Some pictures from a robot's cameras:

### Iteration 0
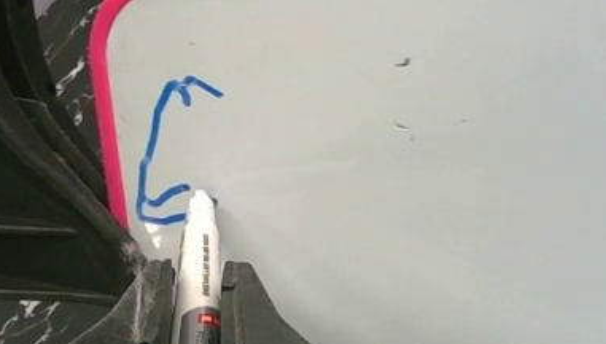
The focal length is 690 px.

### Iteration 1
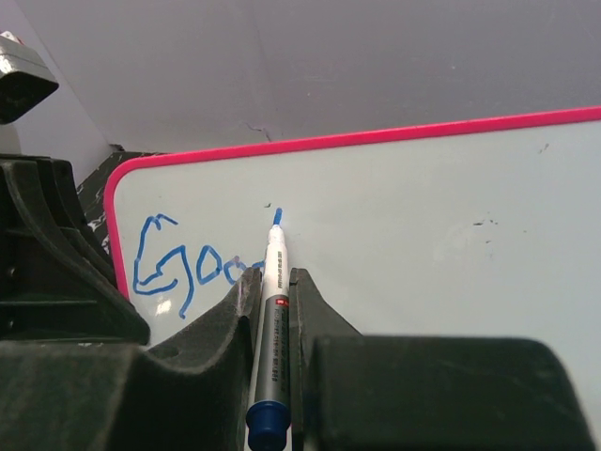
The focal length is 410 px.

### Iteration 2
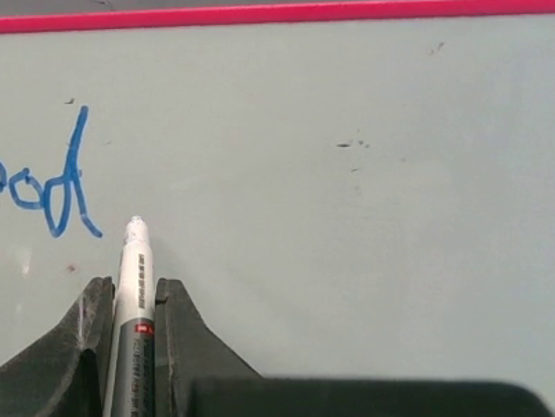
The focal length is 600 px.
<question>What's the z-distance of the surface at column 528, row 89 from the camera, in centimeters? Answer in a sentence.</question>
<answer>The distance between the lens and the surface at column 528, row 89 is 20.5 cm.</answer>
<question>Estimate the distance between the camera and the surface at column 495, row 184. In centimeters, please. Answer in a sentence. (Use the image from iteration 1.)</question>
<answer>The distance from the camera to the surface at column 495, row 184 is 18.1 cm.</answer>
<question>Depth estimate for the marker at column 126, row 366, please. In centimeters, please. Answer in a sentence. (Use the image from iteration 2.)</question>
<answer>The camera depth at the marker at column 126, row 366 is 11.2 cm.</answer>
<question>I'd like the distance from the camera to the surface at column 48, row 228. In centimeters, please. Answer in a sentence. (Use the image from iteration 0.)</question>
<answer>Looking through the camera, the surface at column 48, row 228 is about 21.3 cm away.</answer>
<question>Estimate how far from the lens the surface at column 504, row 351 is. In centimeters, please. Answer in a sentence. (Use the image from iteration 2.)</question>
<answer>The range from the camera to the surface at column 504, row 351 is 22.3 cm.</answer>
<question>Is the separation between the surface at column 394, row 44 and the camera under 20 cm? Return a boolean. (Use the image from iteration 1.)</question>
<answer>false</answer>
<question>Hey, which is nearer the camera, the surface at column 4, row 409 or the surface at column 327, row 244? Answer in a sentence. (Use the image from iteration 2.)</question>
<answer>Of the surface at column 4, row 409 and the surface at column 327, row 244, nearest the camera position is the surface at column 4, row 409.</answer>
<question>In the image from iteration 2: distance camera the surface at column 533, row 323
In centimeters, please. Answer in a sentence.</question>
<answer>The estimated depth of the surface at column 533, row 323 from the camera is 22.0 cm.</answer>
